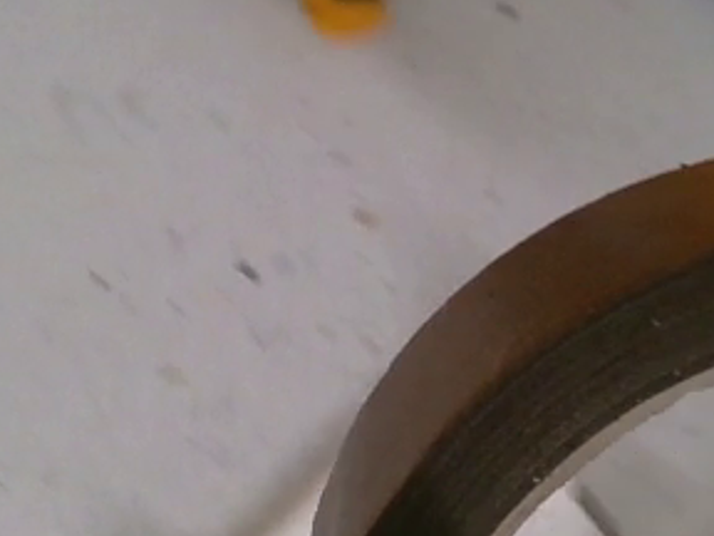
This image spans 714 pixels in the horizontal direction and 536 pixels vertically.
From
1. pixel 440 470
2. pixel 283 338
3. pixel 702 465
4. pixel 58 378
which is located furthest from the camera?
pixel 702 465

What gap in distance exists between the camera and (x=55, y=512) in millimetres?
276

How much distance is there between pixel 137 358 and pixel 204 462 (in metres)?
0.038

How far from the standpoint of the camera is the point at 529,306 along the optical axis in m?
0.079

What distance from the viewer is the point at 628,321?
71mm

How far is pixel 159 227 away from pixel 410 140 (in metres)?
0.085

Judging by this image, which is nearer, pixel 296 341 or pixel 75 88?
pixel 75 88

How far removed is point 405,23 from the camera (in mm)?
314

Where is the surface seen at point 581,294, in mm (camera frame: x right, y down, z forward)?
(17, 2, 75)

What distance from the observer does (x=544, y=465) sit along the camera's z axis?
0.247 ft

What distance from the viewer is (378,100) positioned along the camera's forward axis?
31.0cm

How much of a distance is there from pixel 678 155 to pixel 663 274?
0.301m

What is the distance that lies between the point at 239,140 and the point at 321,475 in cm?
10.7

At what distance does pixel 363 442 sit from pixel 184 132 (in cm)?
21.5

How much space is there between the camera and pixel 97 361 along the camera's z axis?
28.0 cm

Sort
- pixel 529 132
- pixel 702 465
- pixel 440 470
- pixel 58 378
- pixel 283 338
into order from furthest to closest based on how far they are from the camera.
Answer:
pixel 702 465 > pixel 529 132 > pixel 283 338 > pixel 58 378 > pixel 440 470

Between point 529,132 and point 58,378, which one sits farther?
point 529,132

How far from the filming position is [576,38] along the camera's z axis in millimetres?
337

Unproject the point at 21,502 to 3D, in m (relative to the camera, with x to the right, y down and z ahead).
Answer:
(-0.096, 0.067, 0.272)

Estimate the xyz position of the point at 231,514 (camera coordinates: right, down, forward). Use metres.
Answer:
(-0.039, 0.076, 0.295)

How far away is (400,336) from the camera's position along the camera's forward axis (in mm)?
314

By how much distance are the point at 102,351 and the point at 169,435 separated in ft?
0.105

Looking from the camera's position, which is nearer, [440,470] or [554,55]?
[440,470]
